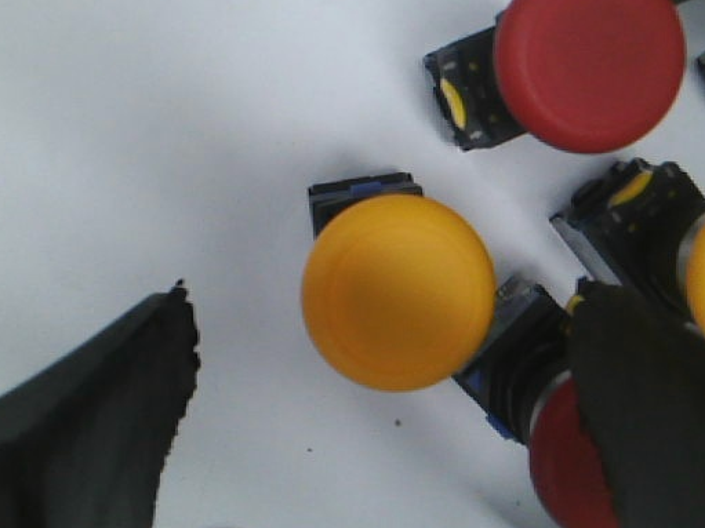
Straight-line distance, the red button at x=591, y=36 to the yellow button at x=398, y=284, in millimetres? Number only.
Answer:
61
16 millimeters wide hole, the yellow button at x=398, y=284 pass or not
Yes or no?
Answer:
no
What's the distance from my viewpoint to the red button at x=591, y=36, in millimetres? Number only.
Answer:
133
